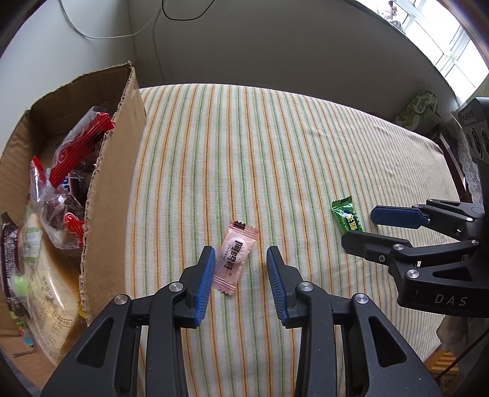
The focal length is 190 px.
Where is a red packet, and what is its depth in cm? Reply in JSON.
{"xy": [240, 237], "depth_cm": 12.9}
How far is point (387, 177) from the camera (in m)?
0.178
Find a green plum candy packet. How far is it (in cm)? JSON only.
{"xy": [345, 215], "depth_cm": 14.4}
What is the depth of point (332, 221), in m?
0.146
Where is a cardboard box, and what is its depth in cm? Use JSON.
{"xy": [112, 89], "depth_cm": 11.8}
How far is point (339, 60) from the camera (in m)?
0.427
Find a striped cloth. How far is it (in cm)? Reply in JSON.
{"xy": [265, 159], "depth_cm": 15.7}
